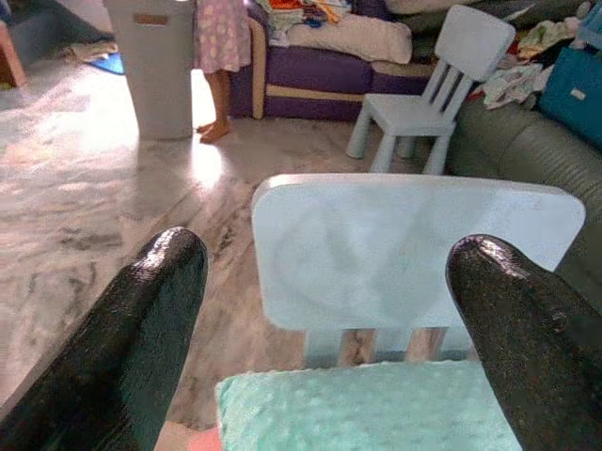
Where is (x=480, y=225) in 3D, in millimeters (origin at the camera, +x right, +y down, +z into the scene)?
(195, 0, 421)

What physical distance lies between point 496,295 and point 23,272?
1.33 meters

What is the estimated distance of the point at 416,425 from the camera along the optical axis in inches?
15.76

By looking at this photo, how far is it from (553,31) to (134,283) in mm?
1741

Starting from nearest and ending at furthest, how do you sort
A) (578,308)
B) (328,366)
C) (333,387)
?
1. (578,308)
2. (333,387)
3. (328,366)

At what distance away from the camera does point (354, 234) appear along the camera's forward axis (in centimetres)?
40.9

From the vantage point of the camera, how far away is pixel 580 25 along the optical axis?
3.629ft

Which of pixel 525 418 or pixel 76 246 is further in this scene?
pixel 76 246

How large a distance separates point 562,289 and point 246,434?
0.39 metres

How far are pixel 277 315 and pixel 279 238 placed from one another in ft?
0.36

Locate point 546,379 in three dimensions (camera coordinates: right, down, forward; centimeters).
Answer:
(4.2, 2.7, 6.6)

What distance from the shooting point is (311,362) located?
20.08 inches

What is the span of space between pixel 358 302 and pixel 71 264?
1018mm

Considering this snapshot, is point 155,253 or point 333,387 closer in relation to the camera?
point 155,253

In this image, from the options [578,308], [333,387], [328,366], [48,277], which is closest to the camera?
[578,308]

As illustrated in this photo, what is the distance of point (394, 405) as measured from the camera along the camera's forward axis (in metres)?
0.42

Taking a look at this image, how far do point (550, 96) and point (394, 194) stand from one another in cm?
110.9

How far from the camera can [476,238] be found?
3.95 inches

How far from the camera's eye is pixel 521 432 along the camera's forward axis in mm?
74

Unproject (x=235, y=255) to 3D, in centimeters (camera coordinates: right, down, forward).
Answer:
(-21.9, 9.7, 124.1)

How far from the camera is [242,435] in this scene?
38.9 cm

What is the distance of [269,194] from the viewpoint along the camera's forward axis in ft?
1.29

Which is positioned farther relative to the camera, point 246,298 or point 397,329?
point 246,298
